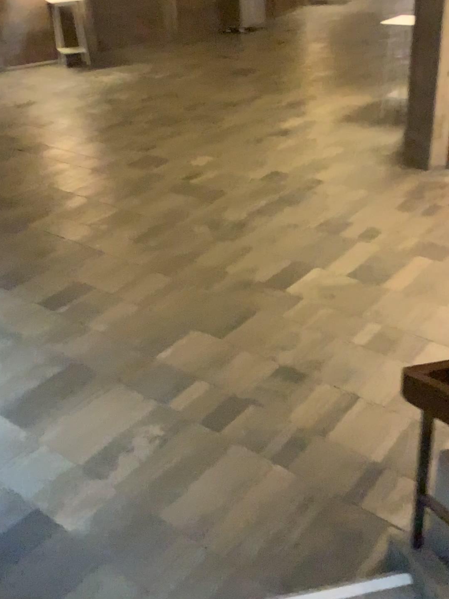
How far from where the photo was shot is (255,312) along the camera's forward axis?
465 cm

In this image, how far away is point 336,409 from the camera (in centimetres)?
373

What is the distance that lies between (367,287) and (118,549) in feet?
8.70

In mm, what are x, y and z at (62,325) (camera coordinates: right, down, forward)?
(-1136, 181, 4695)

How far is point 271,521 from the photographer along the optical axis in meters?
3.09

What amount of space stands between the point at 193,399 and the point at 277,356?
2.11 feet

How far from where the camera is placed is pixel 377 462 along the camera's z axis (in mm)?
3358

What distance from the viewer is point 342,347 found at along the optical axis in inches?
167

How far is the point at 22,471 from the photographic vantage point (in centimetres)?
348

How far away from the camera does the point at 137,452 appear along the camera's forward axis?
355cm

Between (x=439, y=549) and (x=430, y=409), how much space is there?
80 centimetres

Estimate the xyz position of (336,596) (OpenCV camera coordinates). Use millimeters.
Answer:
(434, 1144, 2564)

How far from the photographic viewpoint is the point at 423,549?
8.64 ft

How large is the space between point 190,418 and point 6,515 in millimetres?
1065

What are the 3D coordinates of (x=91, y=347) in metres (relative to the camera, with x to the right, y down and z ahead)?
(-0.89, 0.32, 4.44)

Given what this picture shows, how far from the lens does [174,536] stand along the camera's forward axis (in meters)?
3.05
